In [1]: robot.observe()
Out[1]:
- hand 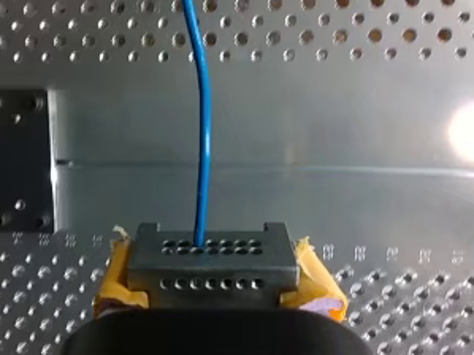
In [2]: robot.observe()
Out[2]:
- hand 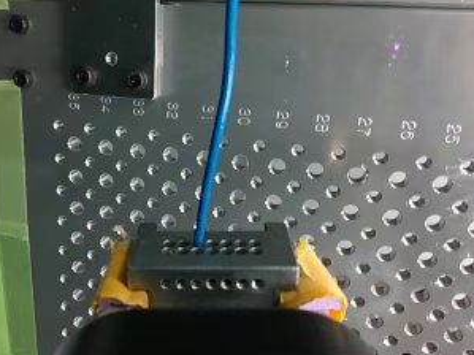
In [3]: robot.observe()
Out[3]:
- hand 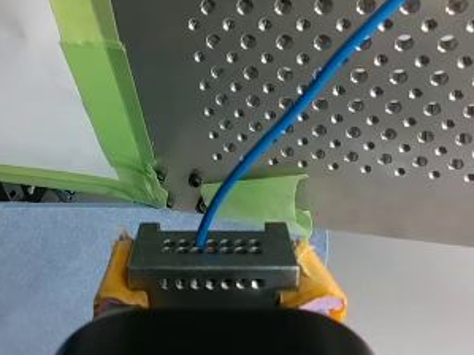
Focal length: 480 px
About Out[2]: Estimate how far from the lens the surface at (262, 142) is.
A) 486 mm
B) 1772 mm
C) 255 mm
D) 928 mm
C

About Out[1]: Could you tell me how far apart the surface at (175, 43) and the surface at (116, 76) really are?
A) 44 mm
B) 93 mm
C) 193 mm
A

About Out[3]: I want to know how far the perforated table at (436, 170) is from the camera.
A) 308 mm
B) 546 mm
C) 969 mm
A

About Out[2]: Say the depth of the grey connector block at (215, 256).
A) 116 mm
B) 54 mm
A

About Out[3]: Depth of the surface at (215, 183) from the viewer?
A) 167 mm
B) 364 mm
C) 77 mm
B

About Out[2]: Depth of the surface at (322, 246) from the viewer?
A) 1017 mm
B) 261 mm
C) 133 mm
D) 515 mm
B

